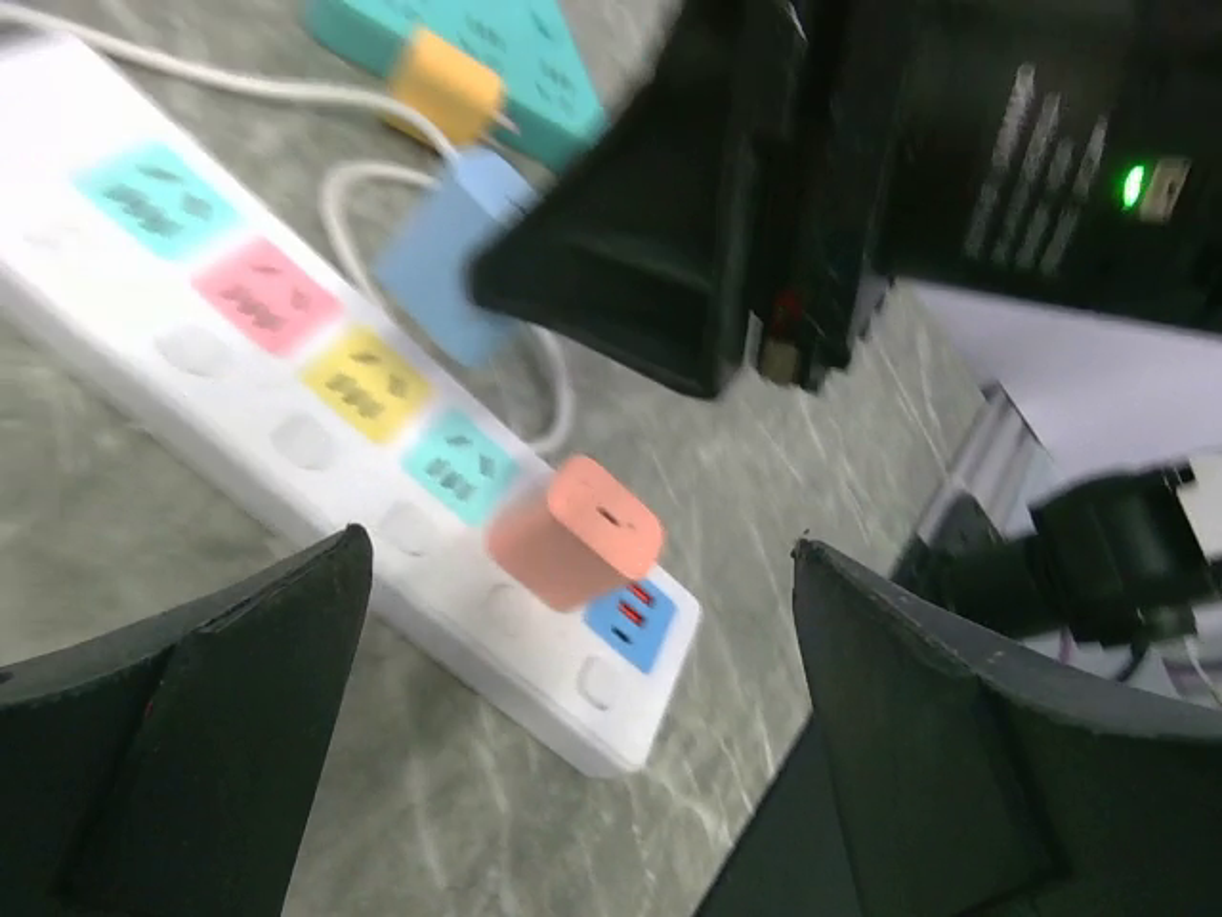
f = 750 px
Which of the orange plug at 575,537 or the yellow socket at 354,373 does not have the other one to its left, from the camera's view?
the yellow socket
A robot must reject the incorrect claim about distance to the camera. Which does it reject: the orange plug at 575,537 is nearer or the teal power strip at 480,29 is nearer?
the teal power strip is nearer
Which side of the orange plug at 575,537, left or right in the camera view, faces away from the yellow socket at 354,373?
right
